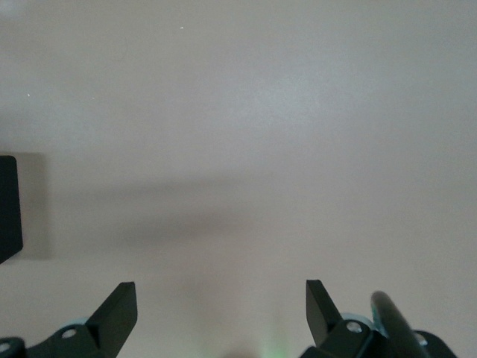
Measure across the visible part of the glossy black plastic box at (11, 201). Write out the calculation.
Actual size ≈ 21.9 cm
Opposite edges: (11, 156), (11, 256)
Size in the image = 256 − 156 = 100 px
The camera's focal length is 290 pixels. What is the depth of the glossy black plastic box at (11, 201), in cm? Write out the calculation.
Depth = focal length × actual size / size in the image = 290 × 21.9 / 100 = 63.5 cm
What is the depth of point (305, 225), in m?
0.655
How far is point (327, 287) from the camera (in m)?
0.676
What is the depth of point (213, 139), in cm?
62.9
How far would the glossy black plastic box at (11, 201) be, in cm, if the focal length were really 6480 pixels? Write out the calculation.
Depth = focal length × actual size / size in the image = 6480 × 21.9 / 100 = 1419.1 cm
